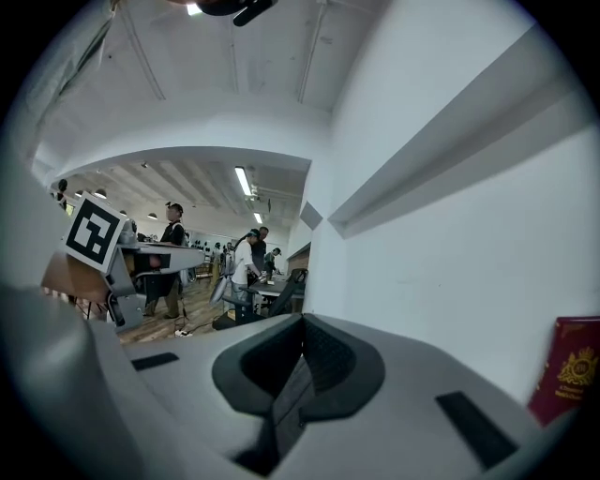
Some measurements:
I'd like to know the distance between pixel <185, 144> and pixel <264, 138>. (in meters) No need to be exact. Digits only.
0.9
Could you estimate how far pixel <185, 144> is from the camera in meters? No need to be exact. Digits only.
1.1
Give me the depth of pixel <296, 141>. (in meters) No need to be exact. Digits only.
1.4
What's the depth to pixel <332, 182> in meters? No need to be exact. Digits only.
1.1
